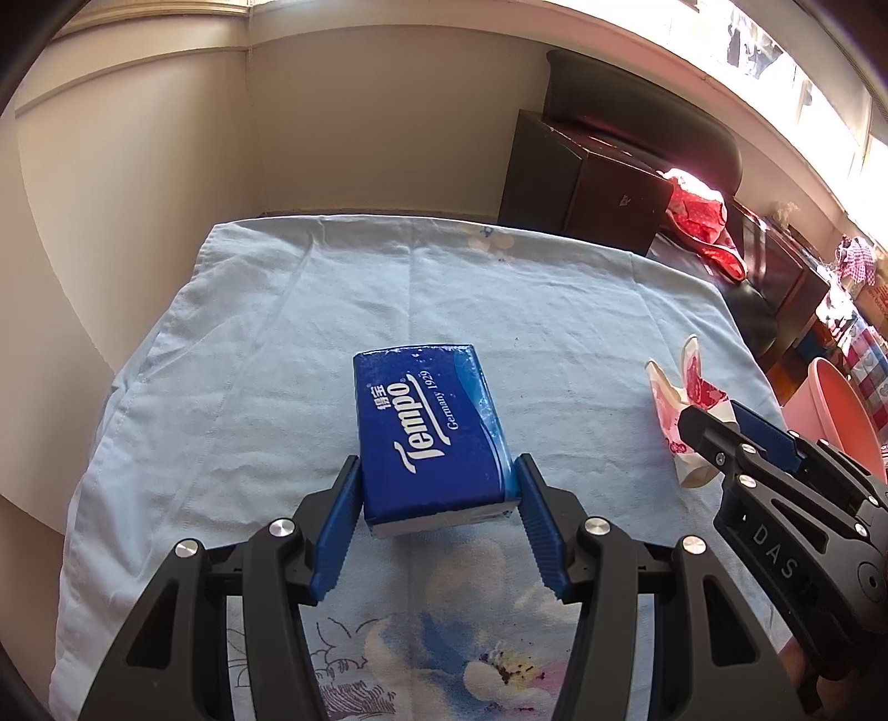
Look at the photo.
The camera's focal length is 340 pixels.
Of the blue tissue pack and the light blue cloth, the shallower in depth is the blue tissue pack.
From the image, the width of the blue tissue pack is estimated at 50 mm.
